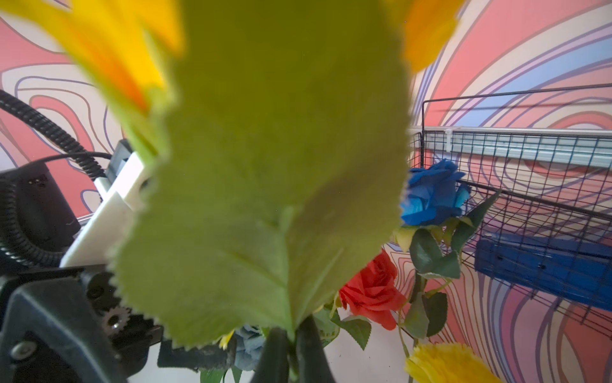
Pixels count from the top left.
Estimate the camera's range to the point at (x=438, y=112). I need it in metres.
0.384 m

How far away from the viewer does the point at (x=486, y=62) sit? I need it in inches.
12.3 in

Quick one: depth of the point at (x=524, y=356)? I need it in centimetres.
35.8 cm

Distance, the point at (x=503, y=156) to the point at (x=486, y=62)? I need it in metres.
0.134 m

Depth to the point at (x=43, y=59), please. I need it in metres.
0.421 m

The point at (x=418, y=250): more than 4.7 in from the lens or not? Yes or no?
yes

